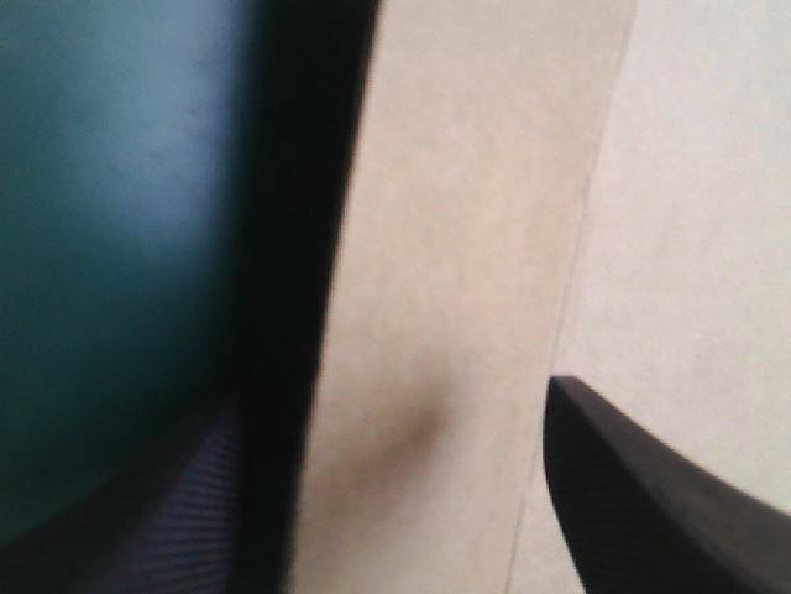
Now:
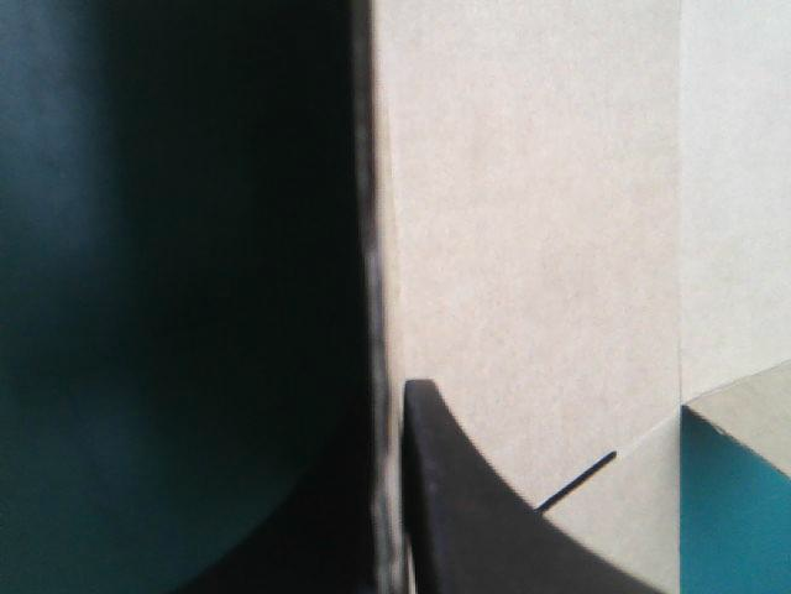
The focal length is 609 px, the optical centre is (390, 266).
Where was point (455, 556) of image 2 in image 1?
on the gripper
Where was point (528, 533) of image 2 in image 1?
on the gripper
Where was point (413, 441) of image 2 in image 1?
on the gripper
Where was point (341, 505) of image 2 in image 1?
on the gripper
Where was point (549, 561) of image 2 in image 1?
on the gripper
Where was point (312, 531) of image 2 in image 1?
on the gripper
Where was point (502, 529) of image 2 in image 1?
on the gripper
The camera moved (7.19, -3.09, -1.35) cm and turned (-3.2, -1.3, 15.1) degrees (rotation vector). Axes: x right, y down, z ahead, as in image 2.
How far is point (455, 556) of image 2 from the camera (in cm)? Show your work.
In image 1: it moves with the camera, so can't triangulate
Depth ≈ 6.4 cm
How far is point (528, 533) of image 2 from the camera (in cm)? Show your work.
In image 1: it moves with the camera, so can't triangulate
Depth ≈ 6.9 cm
